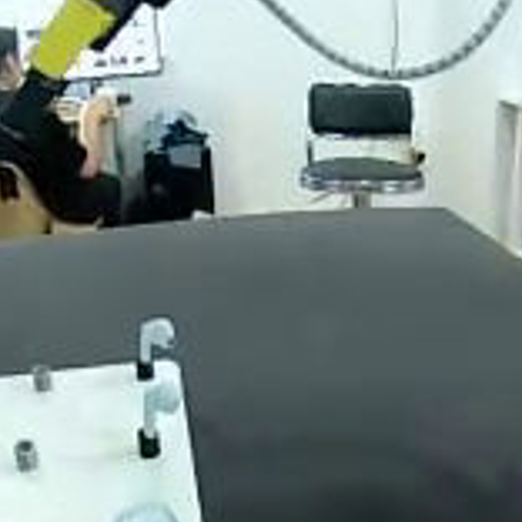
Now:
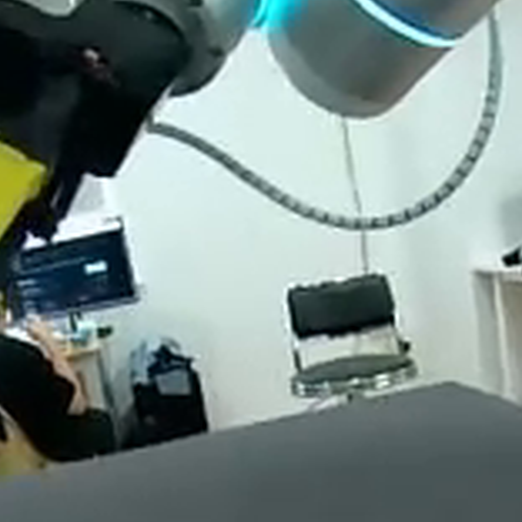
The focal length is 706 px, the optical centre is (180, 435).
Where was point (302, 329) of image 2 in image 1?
[319, 125]
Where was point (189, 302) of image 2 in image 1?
[210, 81]
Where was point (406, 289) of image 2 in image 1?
[428, 103]
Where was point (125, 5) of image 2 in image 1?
out of view
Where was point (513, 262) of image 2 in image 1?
out of view
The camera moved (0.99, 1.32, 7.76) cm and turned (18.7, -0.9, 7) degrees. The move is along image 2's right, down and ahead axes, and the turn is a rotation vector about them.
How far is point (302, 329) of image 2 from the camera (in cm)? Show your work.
In image 1: (319, 125)
Lens distortion: too large to triangulate
Depth ~ 206.3 cm
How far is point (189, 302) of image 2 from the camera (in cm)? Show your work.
In image 1: (210, 81)
Lens distortion: too large to triangulate
Depth ~ 272.9 cm
